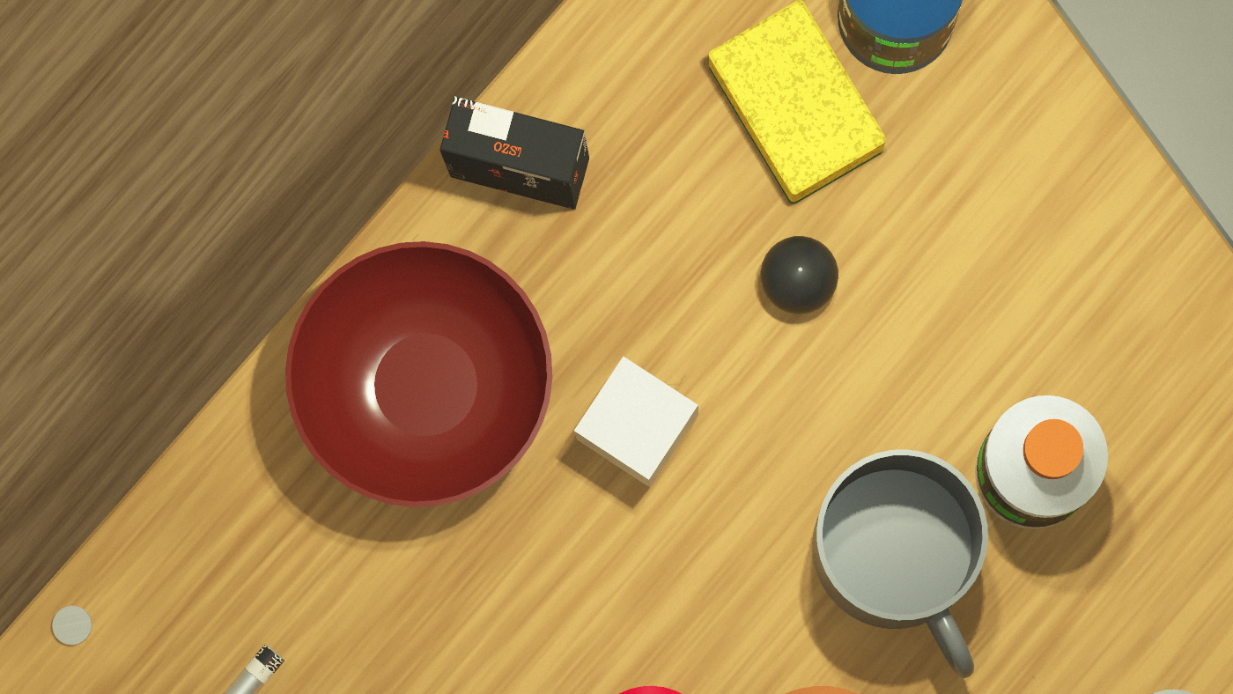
Camera distance of point <793, 132>? Reply in plain English.
=> The depth is 2.05 m.
How far from point <439, 251> is the box at pixel <514, 152>? Reply in plain English.
=> Looks like 0.07 m.
Guess how far the mug at pixel <903, 545> is from the lens. Reply in plain English.
=> 2.05 m or so.
Work out how far the box at pixel <514, 152> is from the camera's viewpoint. Reply in plain English.
=> That's 2.00 m.
Estimate how far from the lens the ball at pixel <799, 275> is. Reply in plain English.
=> Approximately 2.04 m.
